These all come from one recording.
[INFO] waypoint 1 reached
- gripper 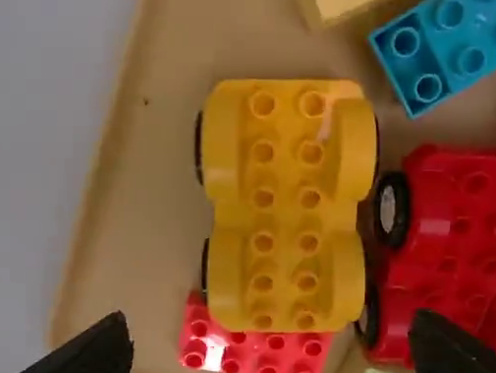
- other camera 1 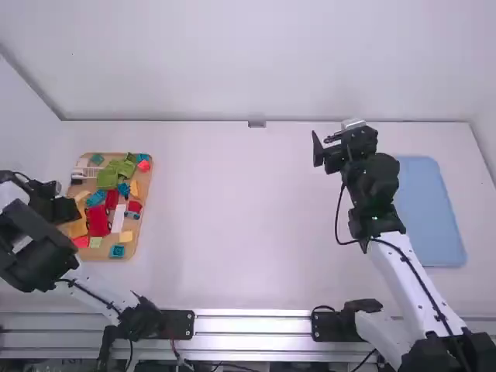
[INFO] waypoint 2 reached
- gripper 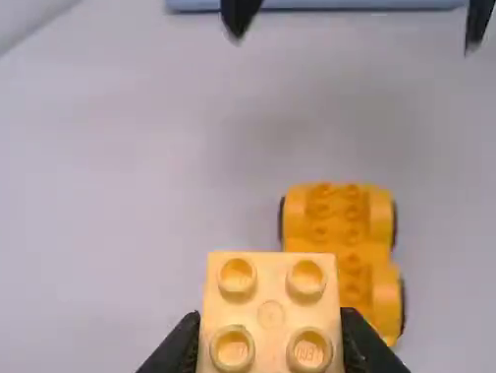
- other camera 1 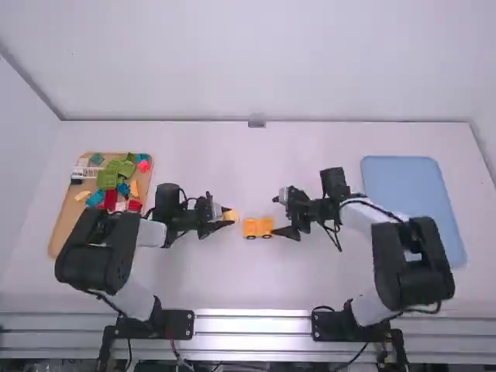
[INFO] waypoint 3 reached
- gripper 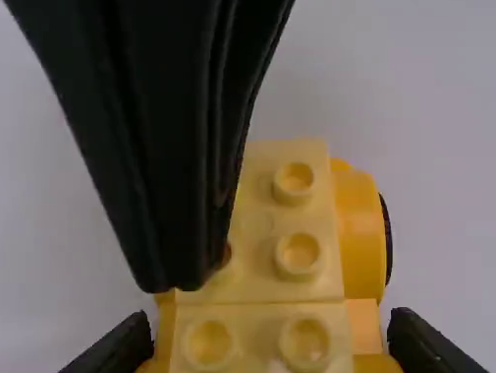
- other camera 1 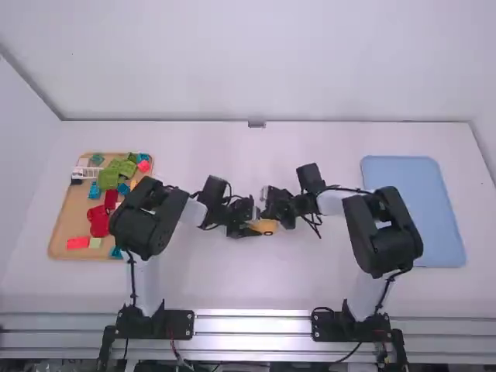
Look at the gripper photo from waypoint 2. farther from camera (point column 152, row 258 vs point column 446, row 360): point column 152, row 258
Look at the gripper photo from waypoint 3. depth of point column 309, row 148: 8.3 centimetres
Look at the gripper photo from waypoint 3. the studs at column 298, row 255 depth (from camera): 7.0 centimetres
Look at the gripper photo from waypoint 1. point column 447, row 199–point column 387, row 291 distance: 4.5 centimetres
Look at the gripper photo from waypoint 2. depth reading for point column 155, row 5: 54.0 centimetres
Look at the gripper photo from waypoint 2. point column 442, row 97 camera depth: 30.1 centimetres
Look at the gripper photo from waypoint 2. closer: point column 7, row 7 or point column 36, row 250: point column 36, row 250
